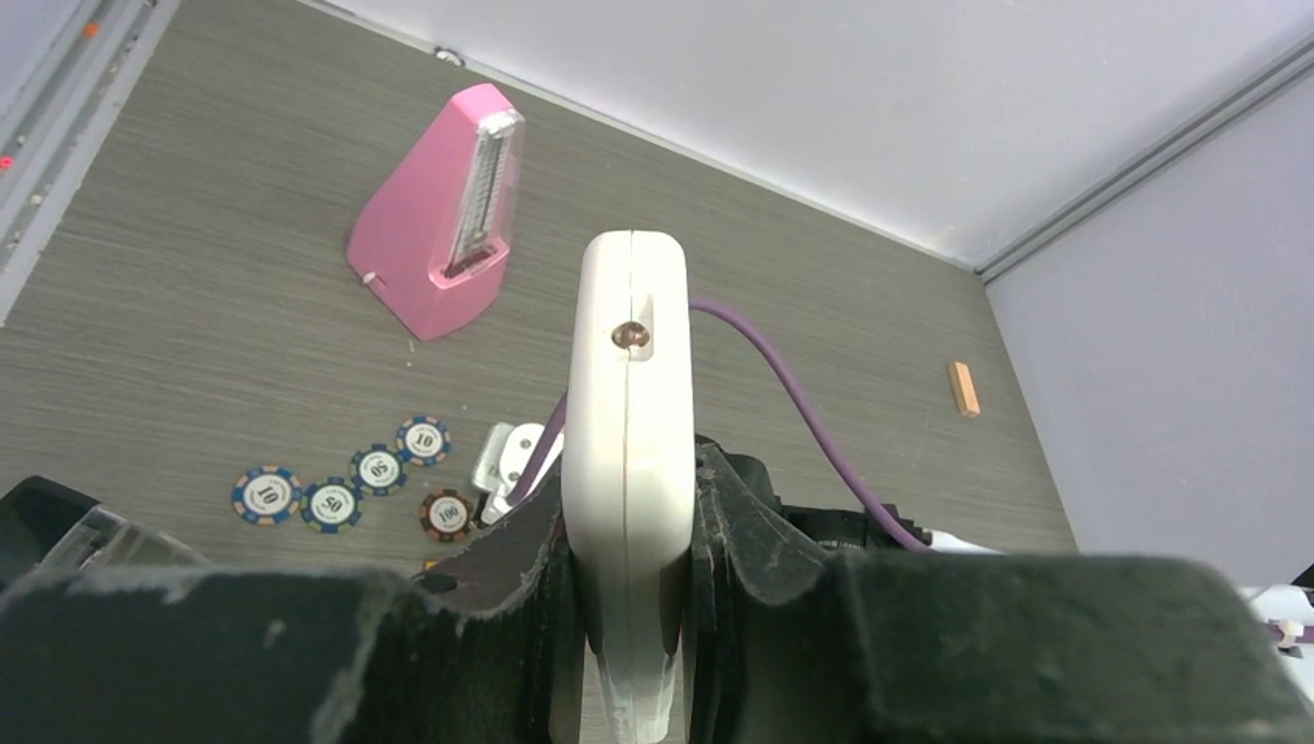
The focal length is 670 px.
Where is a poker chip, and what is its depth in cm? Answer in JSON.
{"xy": [267, 489], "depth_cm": 44.5}
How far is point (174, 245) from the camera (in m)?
0.49
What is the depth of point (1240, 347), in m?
0.80
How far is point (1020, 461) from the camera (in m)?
0.90
